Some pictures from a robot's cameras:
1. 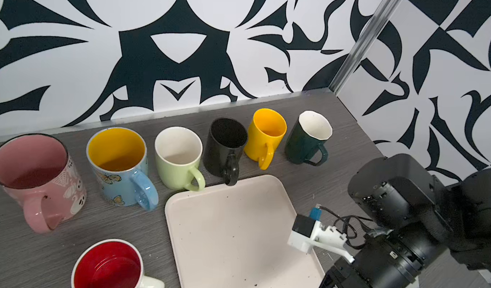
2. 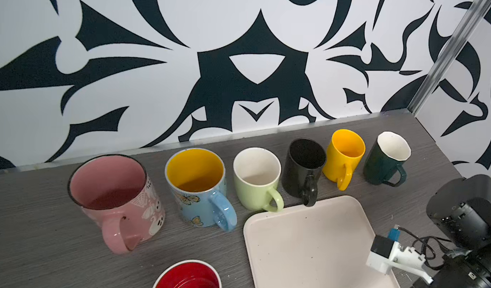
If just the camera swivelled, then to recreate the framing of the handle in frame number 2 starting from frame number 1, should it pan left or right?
Left
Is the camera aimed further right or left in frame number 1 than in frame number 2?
Right
